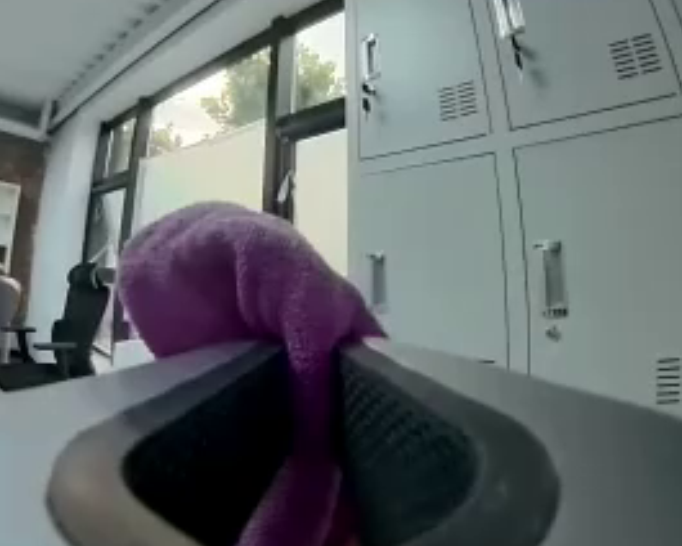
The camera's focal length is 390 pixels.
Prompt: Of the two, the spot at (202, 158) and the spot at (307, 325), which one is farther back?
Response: the spot at (202, 158)

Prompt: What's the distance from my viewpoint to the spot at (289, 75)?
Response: 1.87 metres

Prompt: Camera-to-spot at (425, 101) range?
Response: 0.64 metres

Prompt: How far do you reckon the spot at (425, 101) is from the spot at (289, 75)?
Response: 1.49 metres

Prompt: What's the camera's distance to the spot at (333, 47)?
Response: 1.73 metres

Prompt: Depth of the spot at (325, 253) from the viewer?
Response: 1.70 metres

